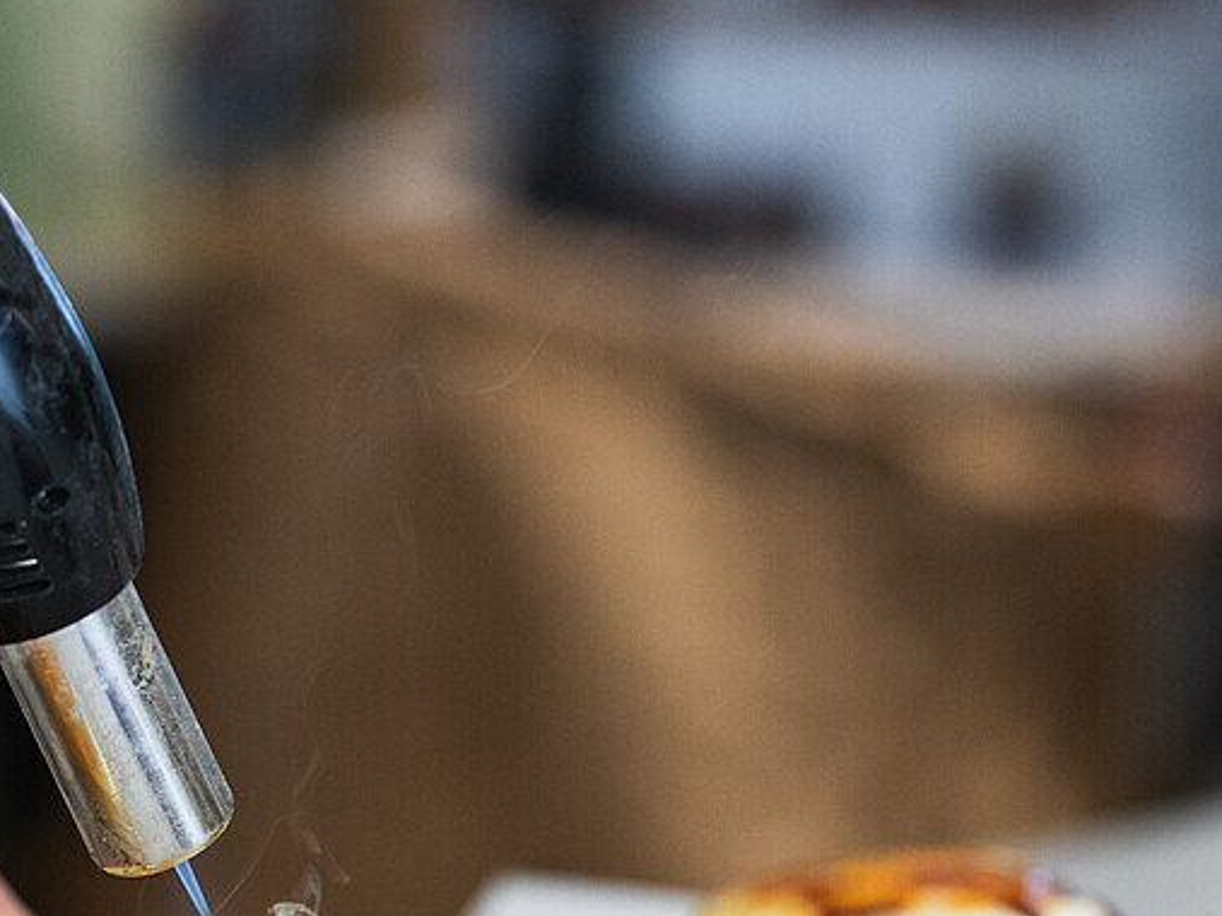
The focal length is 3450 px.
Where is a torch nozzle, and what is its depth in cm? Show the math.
Location: (119, 738)
Opposite edges: (66, 627), (196, 902)
Span in the image = √((196 - 66)² + (902 - 627)²) = 304 px
Actual span ≈ 3.4 cm
Distance = focal length · actual span / span in the image = 3450 · 3.4 / 304 = 38.6 cm
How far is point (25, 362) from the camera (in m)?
0.365
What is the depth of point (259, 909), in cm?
43.3
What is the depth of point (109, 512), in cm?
37.7
